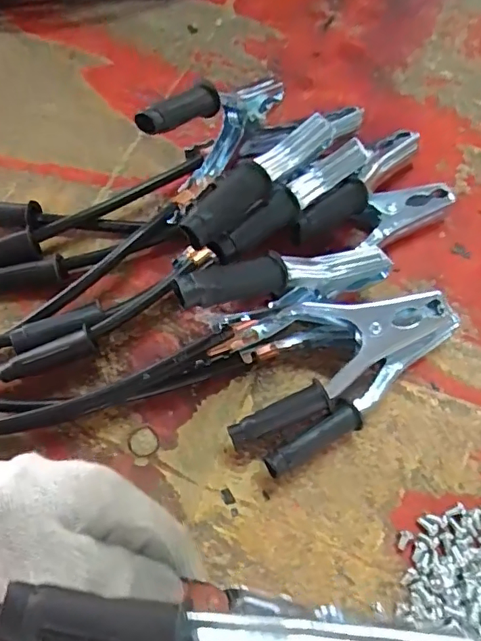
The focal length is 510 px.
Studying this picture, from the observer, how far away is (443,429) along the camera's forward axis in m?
0.33

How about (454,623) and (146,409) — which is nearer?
(454,623)

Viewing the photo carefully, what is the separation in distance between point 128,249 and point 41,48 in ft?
0.83

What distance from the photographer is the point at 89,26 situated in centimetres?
50.2

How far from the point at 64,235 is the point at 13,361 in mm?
115

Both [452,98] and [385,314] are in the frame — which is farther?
[452,98]

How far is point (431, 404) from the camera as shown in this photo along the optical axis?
33.6 centimetres

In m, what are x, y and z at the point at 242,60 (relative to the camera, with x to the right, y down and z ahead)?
(0.000, -0.234, 0.486)

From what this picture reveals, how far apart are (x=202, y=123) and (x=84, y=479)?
31.8 cm

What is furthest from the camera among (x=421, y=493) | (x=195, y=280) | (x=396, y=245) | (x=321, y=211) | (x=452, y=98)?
(x=452, y=98)

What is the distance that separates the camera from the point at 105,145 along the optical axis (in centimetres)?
43.7

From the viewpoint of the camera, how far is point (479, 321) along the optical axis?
0.37 m

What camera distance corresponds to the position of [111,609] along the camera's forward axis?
6.01 inches

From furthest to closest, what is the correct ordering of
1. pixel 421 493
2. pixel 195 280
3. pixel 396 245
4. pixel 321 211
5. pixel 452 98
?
pixel 452 98 > pixel 396 245 > pixel 321 211 > pixel 421 493 > pixel 195 280

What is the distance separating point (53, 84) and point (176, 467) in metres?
0.36

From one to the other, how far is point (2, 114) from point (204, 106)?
0.23 meters

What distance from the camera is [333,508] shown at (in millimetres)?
303

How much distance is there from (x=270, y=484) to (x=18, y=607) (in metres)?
0.18

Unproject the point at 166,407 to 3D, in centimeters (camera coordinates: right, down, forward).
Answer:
(-4.9, 5.7, 32.7)

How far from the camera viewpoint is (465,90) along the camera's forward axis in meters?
0.47

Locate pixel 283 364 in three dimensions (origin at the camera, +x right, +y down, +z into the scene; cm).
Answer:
(2.7, 3.0, 34.3)

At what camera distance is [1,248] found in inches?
14.01

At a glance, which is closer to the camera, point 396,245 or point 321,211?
point 321,211
